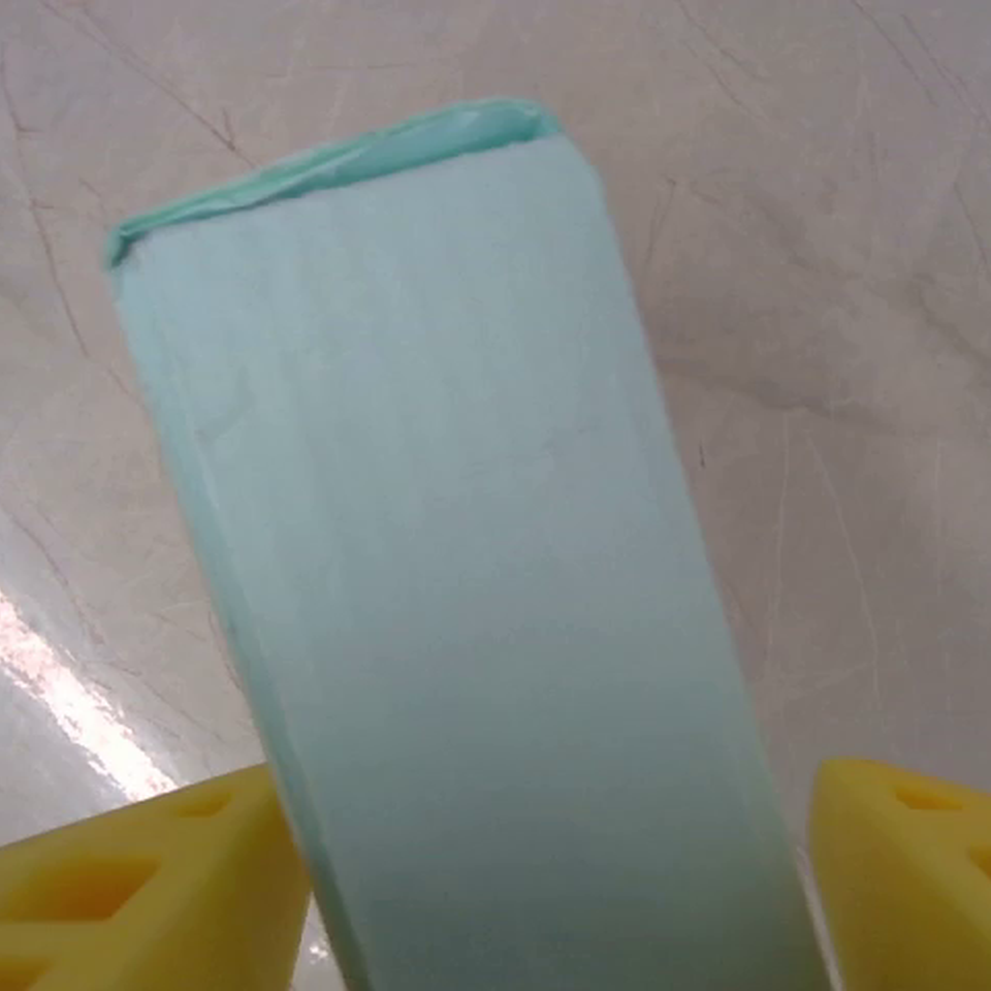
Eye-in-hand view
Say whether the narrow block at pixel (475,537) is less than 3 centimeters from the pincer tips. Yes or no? no
